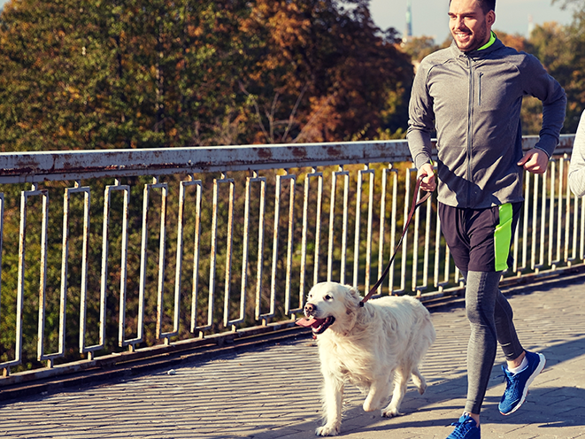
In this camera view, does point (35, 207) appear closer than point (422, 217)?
No

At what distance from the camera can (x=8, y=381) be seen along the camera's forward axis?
5.93 meters

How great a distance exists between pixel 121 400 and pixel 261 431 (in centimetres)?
103

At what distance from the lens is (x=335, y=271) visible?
1147cm

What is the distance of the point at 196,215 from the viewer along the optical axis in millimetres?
6870

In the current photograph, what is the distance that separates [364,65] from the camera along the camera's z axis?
133 ft

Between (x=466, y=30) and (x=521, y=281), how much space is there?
5.50 m

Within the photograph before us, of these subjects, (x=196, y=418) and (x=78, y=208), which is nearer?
(x=196, y=418)

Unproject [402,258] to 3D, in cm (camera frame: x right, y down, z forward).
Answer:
(94, 33, 873)

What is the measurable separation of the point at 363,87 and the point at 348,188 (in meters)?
33.2

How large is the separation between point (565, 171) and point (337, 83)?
3020cm

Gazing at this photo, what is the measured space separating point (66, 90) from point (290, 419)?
104 ft

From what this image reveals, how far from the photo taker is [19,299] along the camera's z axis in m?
6.03

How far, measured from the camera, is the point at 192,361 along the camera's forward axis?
6722 millimetres

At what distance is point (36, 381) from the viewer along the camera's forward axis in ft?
19.8

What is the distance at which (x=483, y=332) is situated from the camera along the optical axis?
469 cm

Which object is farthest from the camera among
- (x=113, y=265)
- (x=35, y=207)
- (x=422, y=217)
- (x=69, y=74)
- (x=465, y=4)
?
(x=69, y=74)

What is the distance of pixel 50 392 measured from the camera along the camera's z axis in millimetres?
5932

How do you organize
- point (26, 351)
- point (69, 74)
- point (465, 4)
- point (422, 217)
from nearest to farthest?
point (465, 4) → point (422, 217) → point (26, 351) → point (69, 74)

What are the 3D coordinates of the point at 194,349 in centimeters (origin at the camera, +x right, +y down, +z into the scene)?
(-64, 86, 694)

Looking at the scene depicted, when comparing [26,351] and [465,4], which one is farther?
[26,351]

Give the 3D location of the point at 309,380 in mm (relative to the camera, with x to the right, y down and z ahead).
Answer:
(104, 960, 6189)

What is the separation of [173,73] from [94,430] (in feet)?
102
